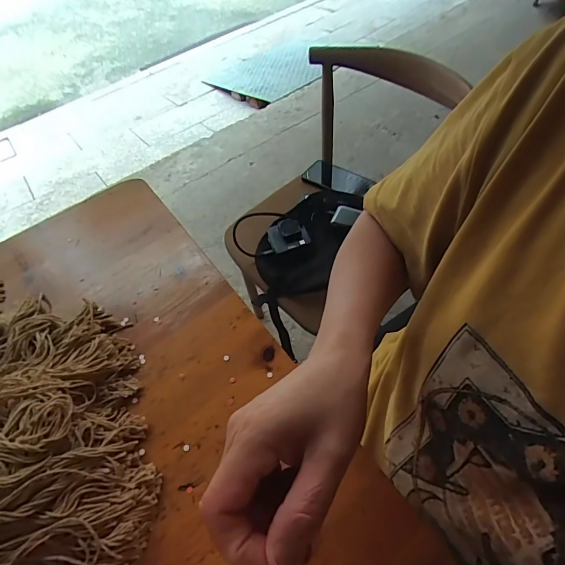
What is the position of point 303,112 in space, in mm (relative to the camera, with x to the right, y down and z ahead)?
(92, -746, 1683)

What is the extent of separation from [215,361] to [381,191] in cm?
23.0

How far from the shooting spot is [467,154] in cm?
25.0

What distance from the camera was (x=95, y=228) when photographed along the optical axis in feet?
1.58

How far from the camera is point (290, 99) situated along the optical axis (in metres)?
1.76

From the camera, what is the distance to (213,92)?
200.3 cm

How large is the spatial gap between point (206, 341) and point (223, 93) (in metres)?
1.93

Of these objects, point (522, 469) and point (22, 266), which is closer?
point (522, 469)

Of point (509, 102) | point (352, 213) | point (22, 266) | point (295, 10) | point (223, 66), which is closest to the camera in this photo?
point (509, 102)

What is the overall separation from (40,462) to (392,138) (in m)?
1.65

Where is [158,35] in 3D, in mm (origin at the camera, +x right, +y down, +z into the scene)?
(-769, -1529, 2372)

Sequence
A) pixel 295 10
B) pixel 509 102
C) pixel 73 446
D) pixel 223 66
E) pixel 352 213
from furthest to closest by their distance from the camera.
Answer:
pixel 295 10, pixel 223 66, pixel 352 213, pixel 73 446, pixel 509 102

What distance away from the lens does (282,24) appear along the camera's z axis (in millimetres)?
2389

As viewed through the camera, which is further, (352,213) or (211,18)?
(211,18)

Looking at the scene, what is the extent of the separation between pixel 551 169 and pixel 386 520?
26.4cm

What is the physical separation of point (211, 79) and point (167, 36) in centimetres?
63.1

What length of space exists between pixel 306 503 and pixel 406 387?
0.18 m

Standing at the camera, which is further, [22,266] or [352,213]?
[352,213]

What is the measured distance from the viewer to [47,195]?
162.2cm

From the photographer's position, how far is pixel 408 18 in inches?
80.90

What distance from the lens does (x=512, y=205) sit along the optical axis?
0.750ft

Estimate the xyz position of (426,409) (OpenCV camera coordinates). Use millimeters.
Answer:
(116, 102, 307)

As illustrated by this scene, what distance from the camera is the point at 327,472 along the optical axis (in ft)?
0.62
